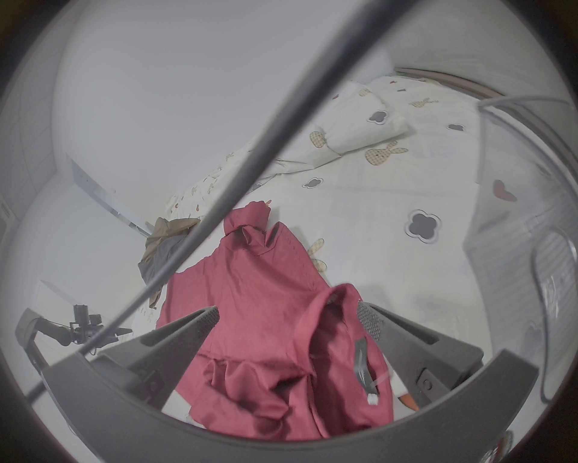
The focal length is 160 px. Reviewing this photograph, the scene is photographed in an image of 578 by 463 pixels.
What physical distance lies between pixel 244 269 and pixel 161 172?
4.675 feet

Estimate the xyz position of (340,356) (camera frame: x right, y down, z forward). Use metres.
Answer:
(0.050, 0.120, 0.122)

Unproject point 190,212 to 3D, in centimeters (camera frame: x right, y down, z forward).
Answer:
(-66.0, -13.0, 93.9)

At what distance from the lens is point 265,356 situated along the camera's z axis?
0.17 meters

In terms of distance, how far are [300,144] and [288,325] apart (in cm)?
38.0

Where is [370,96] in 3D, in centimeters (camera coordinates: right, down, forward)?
(20.6, -33.8, 28.6)

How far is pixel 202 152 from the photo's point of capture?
0.94m

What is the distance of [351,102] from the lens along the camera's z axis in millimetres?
327

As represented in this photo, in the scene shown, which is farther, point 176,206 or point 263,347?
point 176,206

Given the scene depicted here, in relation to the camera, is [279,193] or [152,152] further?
[152,152]

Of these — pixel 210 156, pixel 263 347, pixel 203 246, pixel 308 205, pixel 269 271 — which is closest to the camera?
pixel 263 347

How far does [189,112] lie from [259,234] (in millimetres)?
1006

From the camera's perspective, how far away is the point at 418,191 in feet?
0.60

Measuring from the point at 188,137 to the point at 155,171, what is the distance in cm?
56.4

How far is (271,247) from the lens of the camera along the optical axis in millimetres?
275

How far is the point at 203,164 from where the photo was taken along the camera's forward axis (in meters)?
1.02

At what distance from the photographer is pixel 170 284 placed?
489 mm

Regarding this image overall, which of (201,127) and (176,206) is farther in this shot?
(176,206)

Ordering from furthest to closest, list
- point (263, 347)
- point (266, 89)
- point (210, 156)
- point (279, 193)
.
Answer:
point (210, 156) → point (266, 89) → point (279, 193) → point (263, 347)

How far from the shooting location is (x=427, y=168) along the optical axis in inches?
7.42

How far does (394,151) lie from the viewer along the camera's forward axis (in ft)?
0.81

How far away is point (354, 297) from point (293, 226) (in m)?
0.19

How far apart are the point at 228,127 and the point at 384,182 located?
96.4cm
